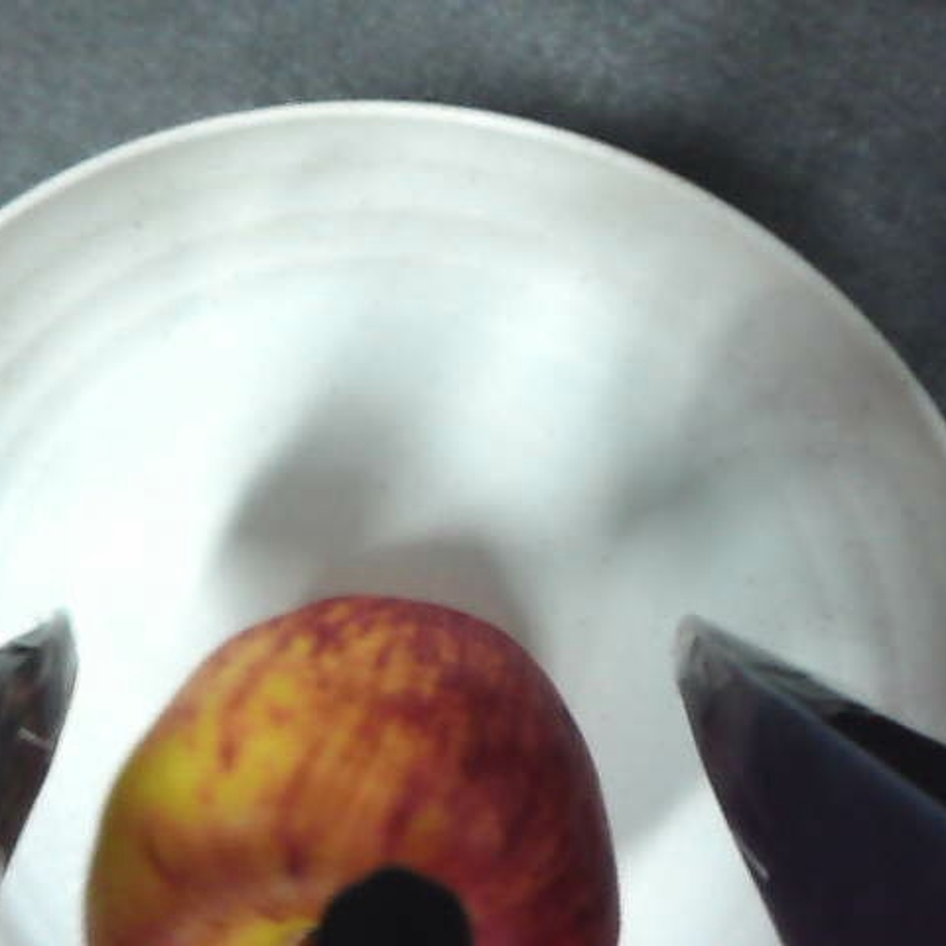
**Do you know how far the fingertips are from the apple at (x=361, y=779)? Round it.**
It's 0.04m.

